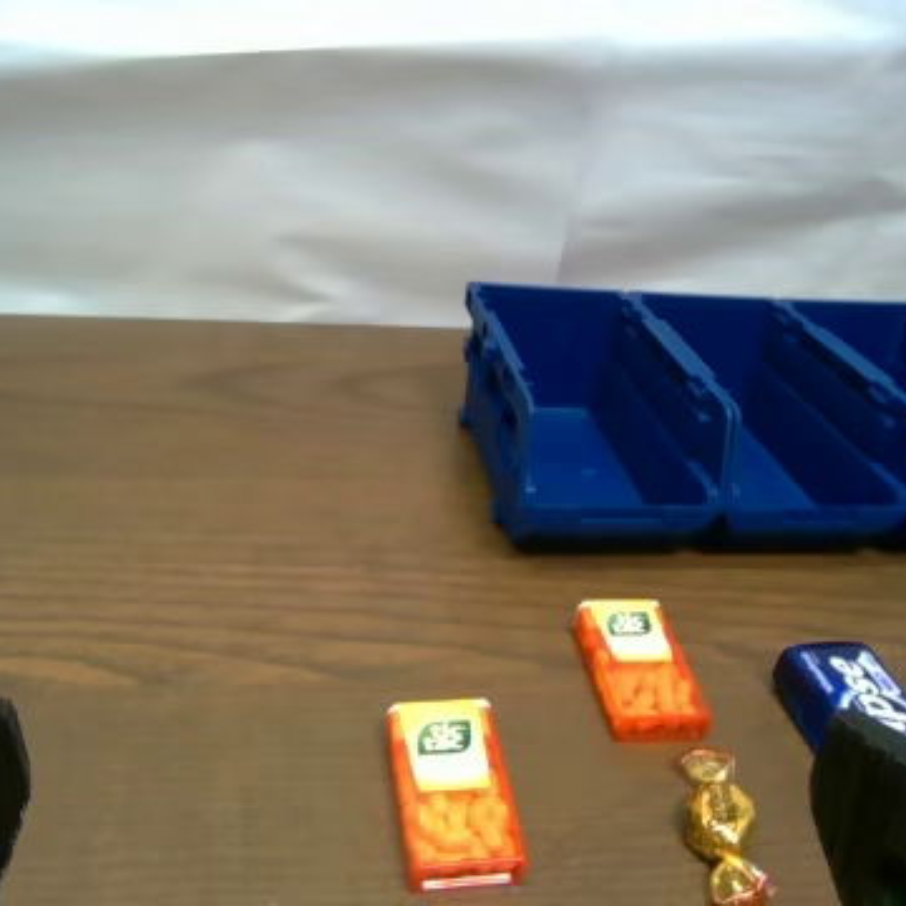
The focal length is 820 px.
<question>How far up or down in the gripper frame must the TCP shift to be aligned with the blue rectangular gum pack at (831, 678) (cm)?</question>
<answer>Go 14.2 centimetres down.</answer>
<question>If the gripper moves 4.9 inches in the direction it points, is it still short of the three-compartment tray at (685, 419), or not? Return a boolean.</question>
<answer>true</answer>
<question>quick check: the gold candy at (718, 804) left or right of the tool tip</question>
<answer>Right!</answer>
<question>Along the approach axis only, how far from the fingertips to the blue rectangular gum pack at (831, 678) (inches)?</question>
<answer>7.1 inches or so.</answer>
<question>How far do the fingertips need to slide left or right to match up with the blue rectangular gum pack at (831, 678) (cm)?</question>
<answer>Estimate: 15.4 centimetres right.</answer>
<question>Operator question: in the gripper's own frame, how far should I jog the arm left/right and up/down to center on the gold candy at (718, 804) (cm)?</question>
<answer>Move 9.9 centimetres right and 15.4 centimetres down.</answer>
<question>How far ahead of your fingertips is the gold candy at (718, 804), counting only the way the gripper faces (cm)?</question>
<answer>Roughly 12.9 centimetres ahead of the tips.</answer>
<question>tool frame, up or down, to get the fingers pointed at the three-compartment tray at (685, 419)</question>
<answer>Go down.</answer>
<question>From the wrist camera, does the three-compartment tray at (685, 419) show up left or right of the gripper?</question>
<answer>Going by the photo, right.</answer>
